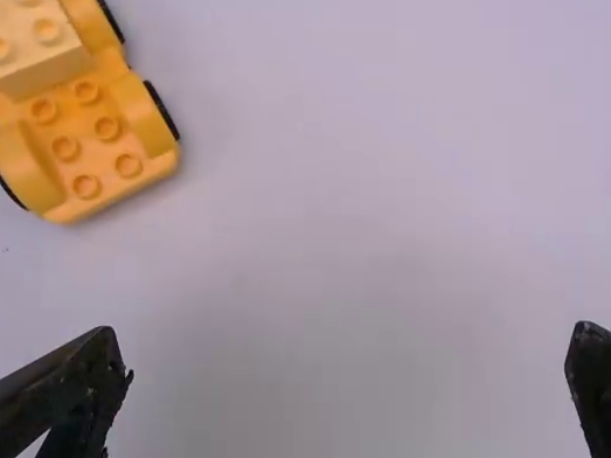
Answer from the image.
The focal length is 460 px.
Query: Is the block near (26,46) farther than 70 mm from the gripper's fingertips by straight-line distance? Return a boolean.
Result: True
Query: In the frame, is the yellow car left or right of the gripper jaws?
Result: left
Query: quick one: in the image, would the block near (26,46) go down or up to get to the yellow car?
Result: down
